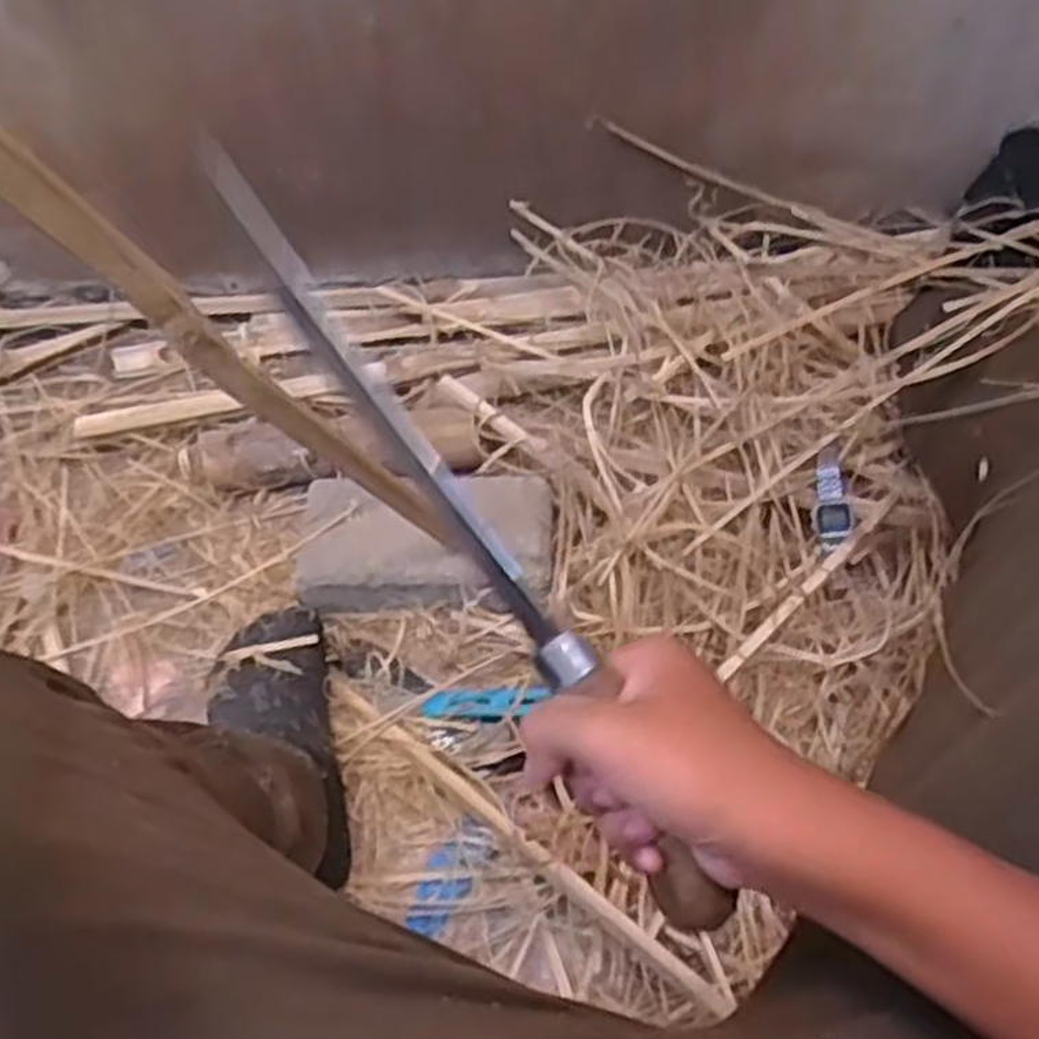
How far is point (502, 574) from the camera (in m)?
0.40
